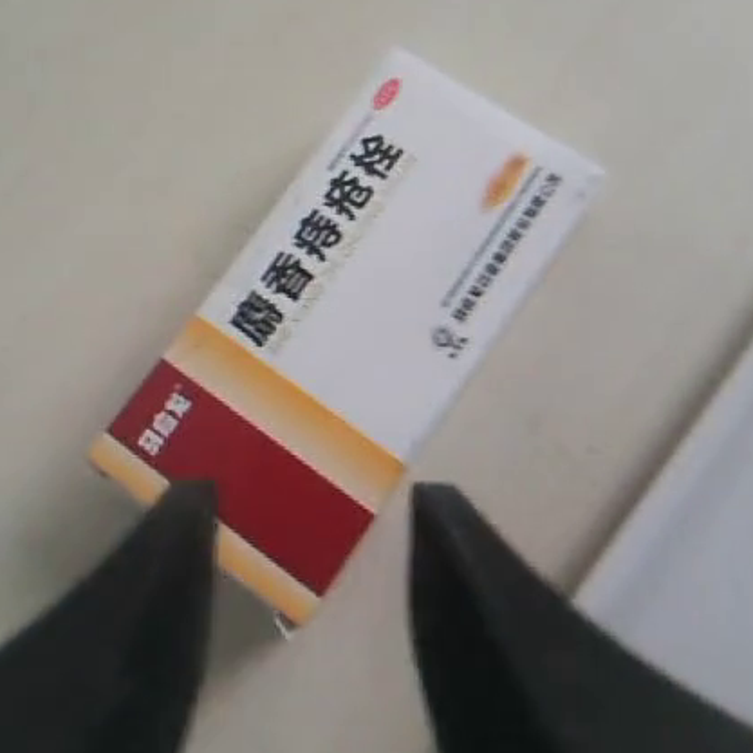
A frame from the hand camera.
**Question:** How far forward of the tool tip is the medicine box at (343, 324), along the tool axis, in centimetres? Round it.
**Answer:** around 7 centimetres

